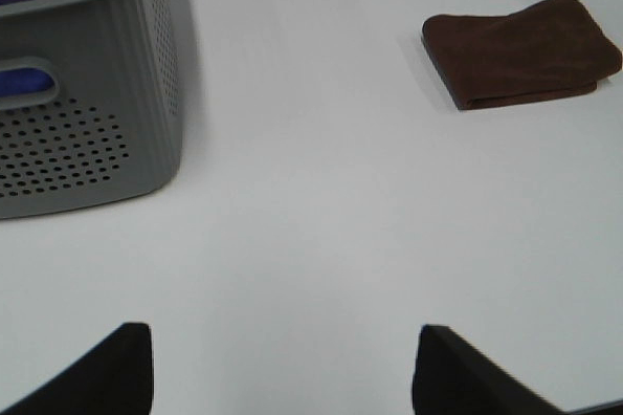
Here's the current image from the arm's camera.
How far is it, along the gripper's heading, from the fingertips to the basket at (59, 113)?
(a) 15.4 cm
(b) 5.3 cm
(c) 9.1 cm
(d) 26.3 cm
(d)
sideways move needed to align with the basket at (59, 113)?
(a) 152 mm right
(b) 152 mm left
(b)
